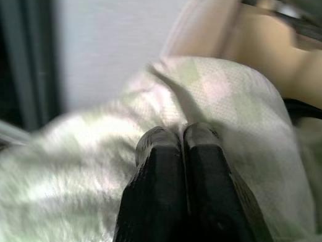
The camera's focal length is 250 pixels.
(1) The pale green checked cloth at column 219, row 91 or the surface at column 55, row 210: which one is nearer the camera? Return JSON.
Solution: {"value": "surface at column 55, row 210"}
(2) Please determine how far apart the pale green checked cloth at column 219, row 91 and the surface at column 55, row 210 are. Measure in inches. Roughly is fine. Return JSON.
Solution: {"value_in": 3}
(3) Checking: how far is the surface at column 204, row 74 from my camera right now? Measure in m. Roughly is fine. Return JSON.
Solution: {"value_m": 0.11}
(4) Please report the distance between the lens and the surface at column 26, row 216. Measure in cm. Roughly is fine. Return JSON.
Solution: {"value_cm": 9}
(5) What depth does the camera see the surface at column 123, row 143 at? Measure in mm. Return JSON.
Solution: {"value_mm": 103}
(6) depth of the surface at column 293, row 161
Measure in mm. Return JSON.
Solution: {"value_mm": 92}
